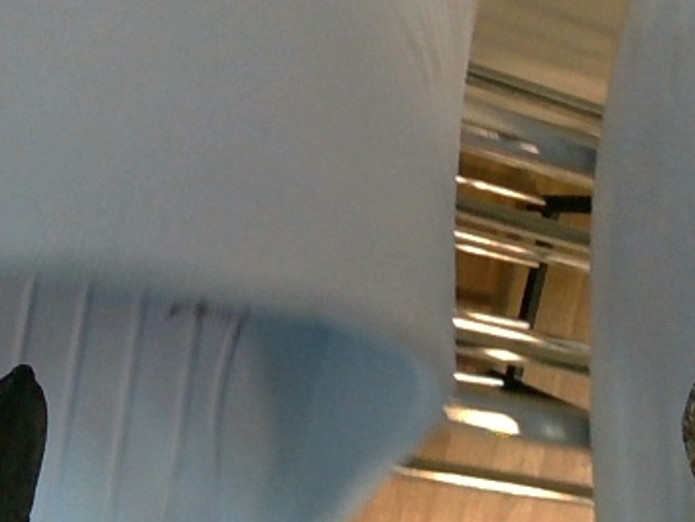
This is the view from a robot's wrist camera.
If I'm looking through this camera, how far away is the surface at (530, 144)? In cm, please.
The depth is 16.3 cm.
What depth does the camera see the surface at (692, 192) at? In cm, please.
Approximately 14.1 cm.
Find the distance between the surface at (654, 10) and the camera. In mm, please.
146 mm, roughly.
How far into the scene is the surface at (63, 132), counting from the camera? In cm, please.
About 7.6 cm from the camera.
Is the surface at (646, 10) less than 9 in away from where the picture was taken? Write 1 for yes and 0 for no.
1
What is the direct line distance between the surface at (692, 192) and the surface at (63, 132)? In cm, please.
Roughly 10.9 cm.
